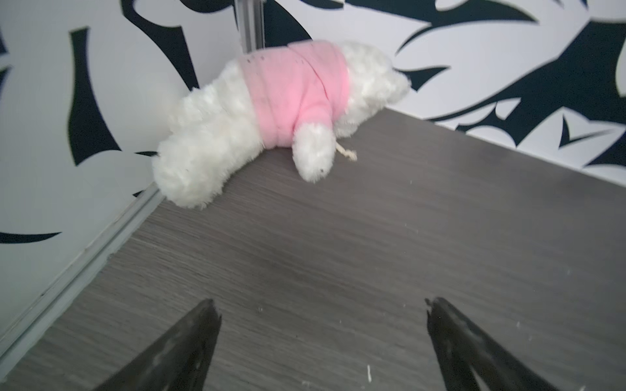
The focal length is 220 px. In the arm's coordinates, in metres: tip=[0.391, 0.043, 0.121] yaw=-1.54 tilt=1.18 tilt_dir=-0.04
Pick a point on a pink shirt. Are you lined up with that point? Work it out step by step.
Pink shirt: pixel (271, 112)
Spot straight below the gripper: (298, 346)
Gap right in the image ≈ -0.045 m
Gap up in the image ≈ 0.186 m
Image right, in the arm's axes = (cos(yaw), sin(yaw)) = (cos(-1.54), sin(-1.54)) = (0.031, -1.000)
Image up, in the arm's axes = (-sin(yaw), cos(yaw)) = (1.000, 0.031)
Move = gap right × image right + gap up × image up = -0.045 × (0.031, -1.000) + 0.186 × (1.000, 0.031) = (0.185, 0.051) m
New position = tip + move = (0.391, 0.043) + (0.185, 0.051) = (0.576, 0.094) m
Distance to move = √(0.185² + 0.051²) = 0.192 m
Lined up (within 0.02 m)? 0.192 ≥ 0.02, so no
